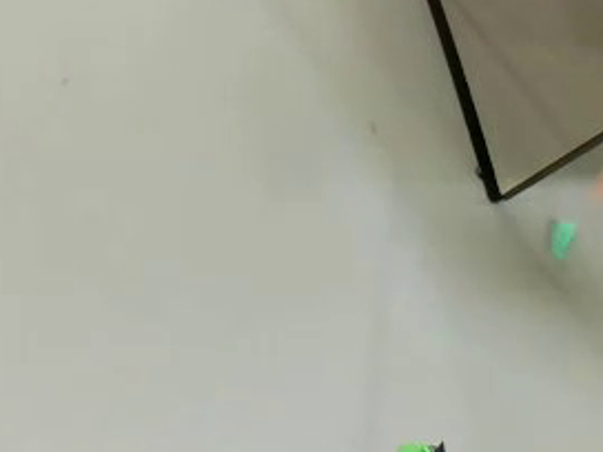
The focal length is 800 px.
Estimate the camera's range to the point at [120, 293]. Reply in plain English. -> The range from the camera to the point at [120, 293] is 41.9 centimeters.
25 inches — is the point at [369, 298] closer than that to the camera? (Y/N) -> Y
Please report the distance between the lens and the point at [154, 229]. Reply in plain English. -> From the viewpoint of this photo, the point at [154, 229] is 44.4 centimeters away.
